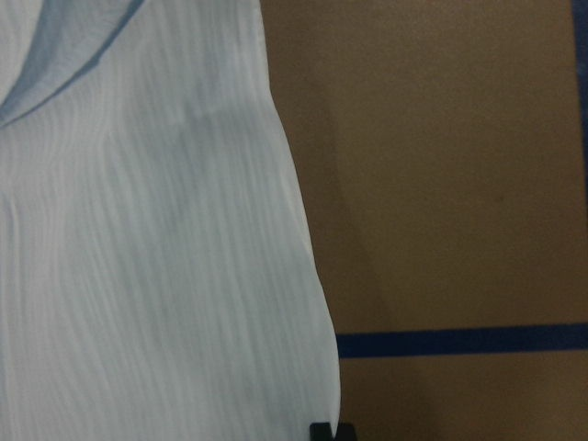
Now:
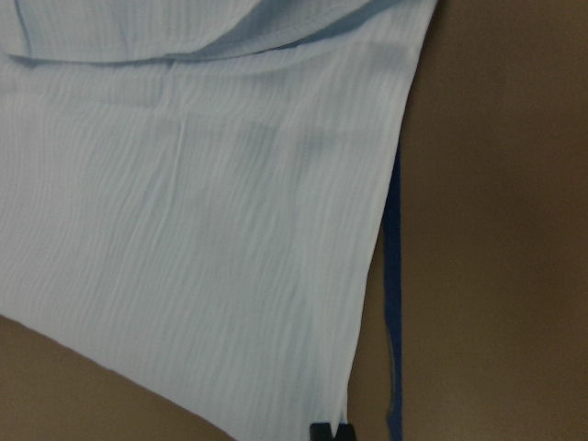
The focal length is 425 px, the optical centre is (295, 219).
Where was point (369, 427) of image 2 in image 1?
out of view
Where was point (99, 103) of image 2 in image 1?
out of view
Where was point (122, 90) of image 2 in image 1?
out of view
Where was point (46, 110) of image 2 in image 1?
out of view
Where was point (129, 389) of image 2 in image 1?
out of view
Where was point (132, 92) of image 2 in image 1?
out of view
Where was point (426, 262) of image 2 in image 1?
out of view
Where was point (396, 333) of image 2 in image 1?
out of view
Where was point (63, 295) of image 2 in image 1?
out of view
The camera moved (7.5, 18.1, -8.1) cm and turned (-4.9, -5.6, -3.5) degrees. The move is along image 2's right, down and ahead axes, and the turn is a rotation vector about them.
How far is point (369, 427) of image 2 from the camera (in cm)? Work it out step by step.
In image 1: out of view, so can't triangulate
Depth by eye ≈ 25.9 cm
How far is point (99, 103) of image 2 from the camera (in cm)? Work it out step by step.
In image 1: out of view, so can't triangulate
Depth by eye ≈ 27.9 cm
